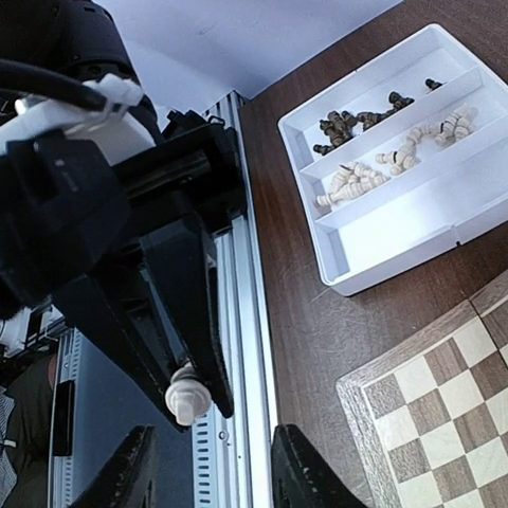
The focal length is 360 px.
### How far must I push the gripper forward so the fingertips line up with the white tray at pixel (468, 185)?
The remaining forward travel before the fingers are even with the white tray at pixel (468, 185) is 23 centimetres.

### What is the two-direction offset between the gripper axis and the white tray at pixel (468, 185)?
The end effector points straight at the white tray at pixel (468, 185) after shifting 26 centimetres to the right and 3 centimetres up.

